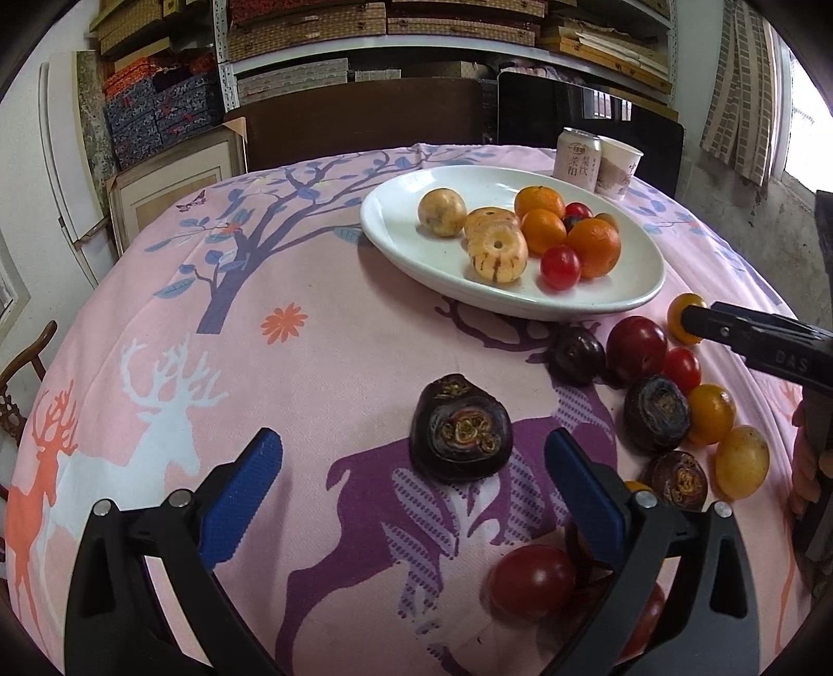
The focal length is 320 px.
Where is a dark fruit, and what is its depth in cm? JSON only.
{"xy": [461, 428], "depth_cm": 12.2}
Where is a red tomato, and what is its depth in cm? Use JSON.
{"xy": [533, 581], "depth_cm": 7.8}
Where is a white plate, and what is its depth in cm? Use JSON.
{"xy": [638, 282], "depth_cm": 19.7}
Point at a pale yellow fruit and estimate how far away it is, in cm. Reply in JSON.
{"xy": [441, 209], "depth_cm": 23.2}
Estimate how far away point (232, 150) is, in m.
0.80
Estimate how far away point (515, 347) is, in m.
0.18
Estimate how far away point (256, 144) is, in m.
0.84
